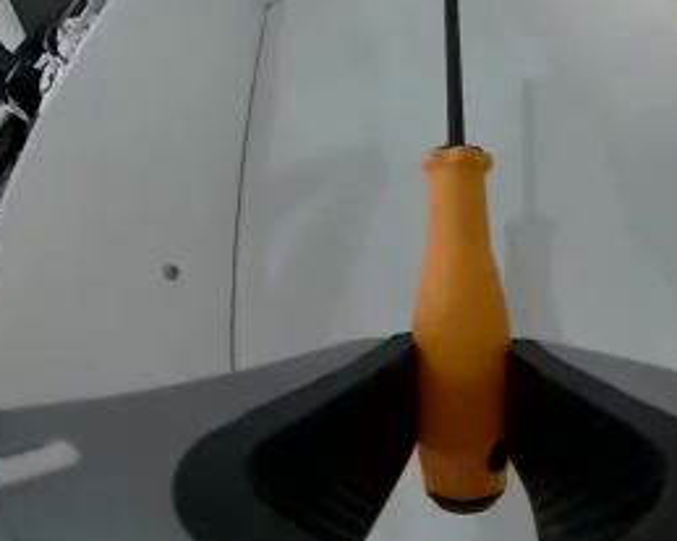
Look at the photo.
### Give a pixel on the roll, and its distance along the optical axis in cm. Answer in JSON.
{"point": null, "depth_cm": null}

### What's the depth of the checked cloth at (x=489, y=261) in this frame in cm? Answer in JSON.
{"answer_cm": null}

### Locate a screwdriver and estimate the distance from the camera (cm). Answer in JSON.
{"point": [456, 254], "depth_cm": 10.3}

